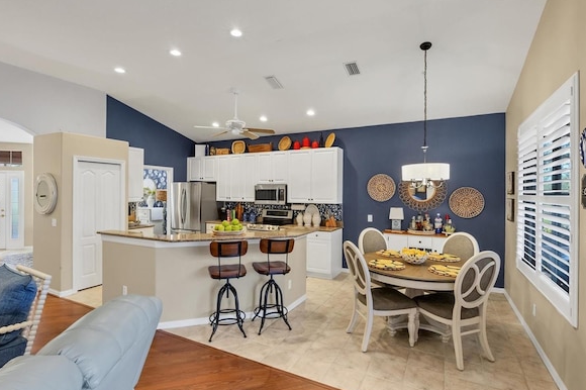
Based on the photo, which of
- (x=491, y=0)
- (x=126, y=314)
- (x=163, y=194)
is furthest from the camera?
(x=163, y=194)

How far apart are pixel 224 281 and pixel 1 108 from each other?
4.12m

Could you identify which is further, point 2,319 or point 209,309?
point 209,309

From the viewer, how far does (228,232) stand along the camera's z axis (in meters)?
3.61

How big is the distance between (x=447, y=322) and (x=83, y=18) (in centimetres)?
480

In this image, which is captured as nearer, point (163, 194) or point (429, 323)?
point (429, 323)

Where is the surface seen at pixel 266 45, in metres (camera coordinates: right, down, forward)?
(-0.32, -1.77, 3.67)

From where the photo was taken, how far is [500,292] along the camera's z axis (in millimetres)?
4843

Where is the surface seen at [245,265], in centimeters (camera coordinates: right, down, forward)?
(-59, 87, 383)

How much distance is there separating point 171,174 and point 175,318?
14.1 feet

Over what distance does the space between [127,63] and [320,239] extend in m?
4.09

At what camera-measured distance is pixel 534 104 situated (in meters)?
3.25

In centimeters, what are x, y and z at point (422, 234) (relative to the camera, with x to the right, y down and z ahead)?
(211, 65, 502)

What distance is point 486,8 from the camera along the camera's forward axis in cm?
287

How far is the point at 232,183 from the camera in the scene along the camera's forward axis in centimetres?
687

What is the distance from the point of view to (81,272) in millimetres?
4769

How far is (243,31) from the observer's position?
11.2ft

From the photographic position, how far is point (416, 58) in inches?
146

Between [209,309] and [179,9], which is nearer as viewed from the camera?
[179,9]

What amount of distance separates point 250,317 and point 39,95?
4.68 metres

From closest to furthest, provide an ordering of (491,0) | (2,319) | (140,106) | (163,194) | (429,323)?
(2,319), (491,0), (429,323), (140,106), (163,194)

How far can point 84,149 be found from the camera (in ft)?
15.6

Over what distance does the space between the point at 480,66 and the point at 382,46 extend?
131 centimetres
